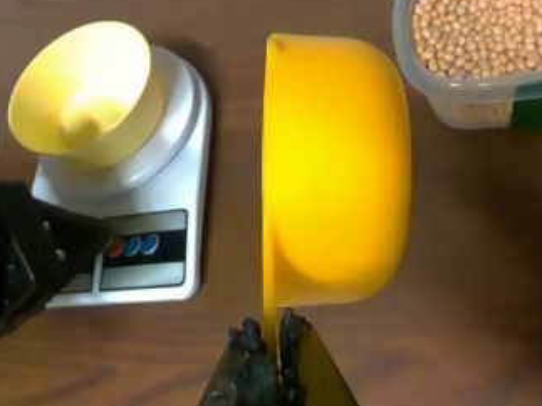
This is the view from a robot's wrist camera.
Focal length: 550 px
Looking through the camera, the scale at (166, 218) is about 390 mm away.
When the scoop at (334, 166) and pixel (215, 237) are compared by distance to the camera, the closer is the scoop at (334, 166).
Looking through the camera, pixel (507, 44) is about 335 mm away.
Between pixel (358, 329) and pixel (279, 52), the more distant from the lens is pixel (358, 329).
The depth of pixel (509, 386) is 299 mm.
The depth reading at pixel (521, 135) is 361 mm.
